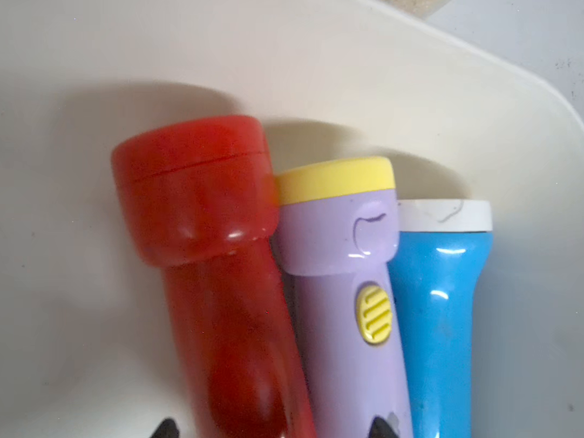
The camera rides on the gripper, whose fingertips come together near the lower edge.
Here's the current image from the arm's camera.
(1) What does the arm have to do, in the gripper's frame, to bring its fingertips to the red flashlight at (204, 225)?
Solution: 17 mm left, 46 mm up and 22 mm forward from the fingertips.
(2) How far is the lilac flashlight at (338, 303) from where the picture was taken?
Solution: Its depth is about 116 mm.
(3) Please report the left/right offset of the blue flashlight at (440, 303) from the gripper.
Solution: About 64 mm right, I think.
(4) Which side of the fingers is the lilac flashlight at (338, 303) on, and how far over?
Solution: Roughly 21 mm right.
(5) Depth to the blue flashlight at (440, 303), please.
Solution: The blue flashlight at (440, 303) sits about 137 mm away.
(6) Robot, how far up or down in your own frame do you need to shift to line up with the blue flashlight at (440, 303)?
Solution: Target offset 2 mm up.
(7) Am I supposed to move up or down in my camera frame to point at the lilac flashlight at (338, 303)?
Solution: Up, in the camera frame.
